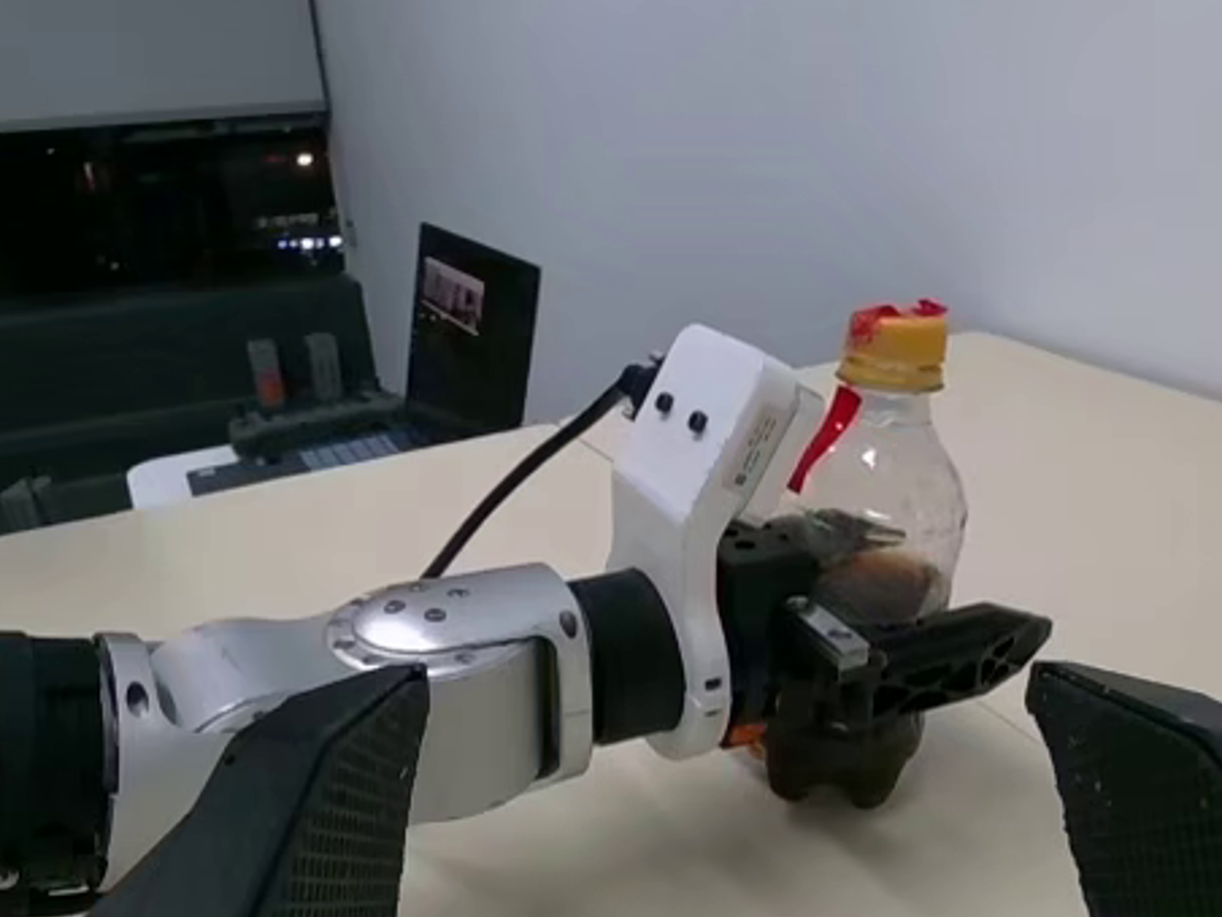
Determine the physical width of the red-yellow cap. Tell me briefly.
2.9 centimeters
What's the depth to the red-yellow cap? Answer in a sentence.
Its depth is about 30.8 centimeters.
